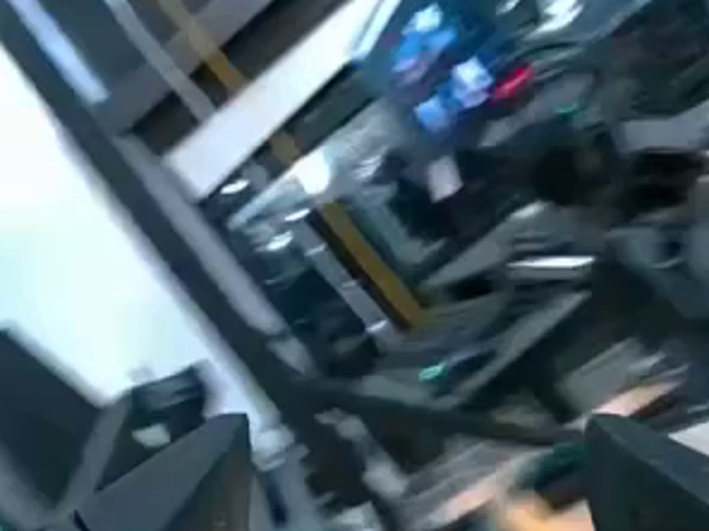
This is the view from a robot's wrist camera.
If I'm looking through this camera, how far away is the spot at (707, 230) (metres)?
0.459m or so.
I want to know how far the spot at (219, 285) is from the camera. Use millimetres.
737mm, roughly.
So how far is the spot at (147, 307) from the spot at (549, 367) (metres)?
roughly 2.669m
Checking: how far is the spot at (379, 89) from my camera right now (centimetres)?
It's 178.6cm away.
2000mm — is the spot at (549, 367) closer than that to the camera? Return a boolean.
true
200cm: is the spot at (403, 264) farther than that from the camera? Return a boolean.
true
